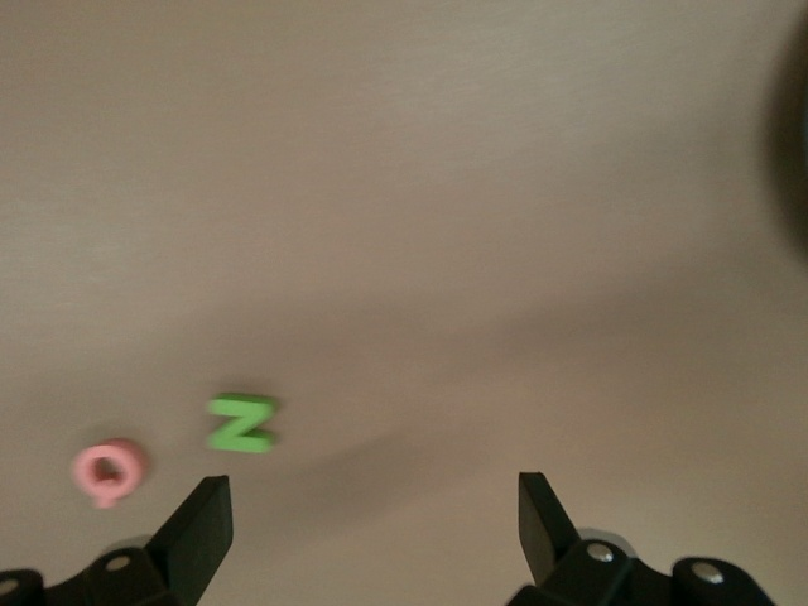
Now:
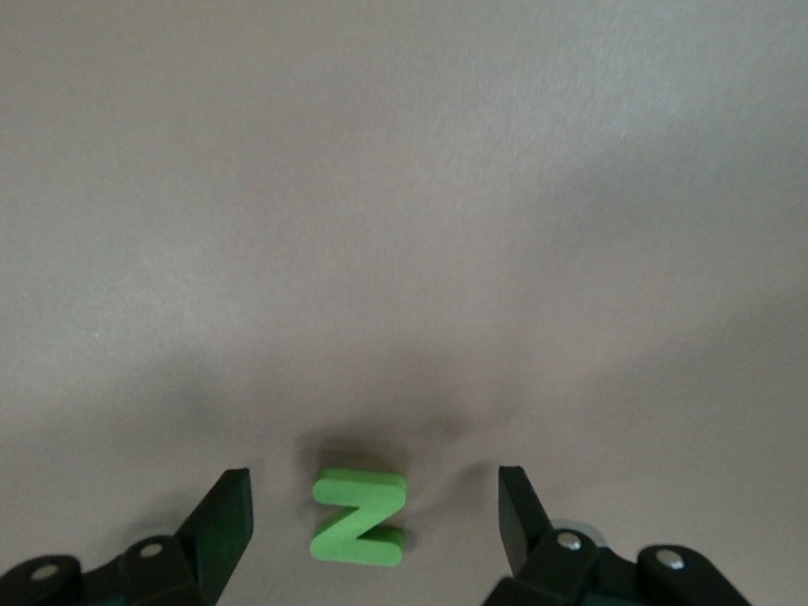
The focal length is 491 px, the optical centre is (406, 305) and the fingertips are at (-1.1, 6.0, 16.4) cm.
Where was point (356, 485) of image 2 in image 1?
[241, 403]
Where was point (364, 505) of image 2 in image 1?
[245, 415]
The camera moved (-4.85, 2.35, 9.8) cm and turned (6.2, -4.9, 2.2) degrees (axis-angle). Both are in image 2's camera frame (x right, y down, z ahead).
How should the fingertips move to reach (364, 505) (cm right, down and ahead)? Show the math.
Match in image 1: (245, 415)
Lens distortion: small
Without the rotation = (245, 415) rotated by (-6.2, 4.9, -2.2) degrees = (291, 474)
Shift in x = 291 - 364 = -73 px
Pixels from centre = 291 - 406 = -115 px
Depth = (focal length * move right - pixels from centre * move ahead) / shift = (491 * (-4.85) - (-115) * 9.8) / (-73) = (-2381.35 - (-1127)) / (-73) = -1254.35 / (-73) = 17.2 cm
Right of the camera = (x - centre x) * depth / focal length = (364 - 406) * 17.2 / 491 = -1.5 cm
Down from the camera = (y - centre y) * depth / focal length = (505 - 305) * 17.2 / 491 = 7.0 cm
Offset = (right, down, depth) - fingertips = (-1.5, 7.0, 17.2) - (-1.1, 6.0, 16.4) = (-0.4, 1.0, 0.8) cm
Between the fingers? maybe
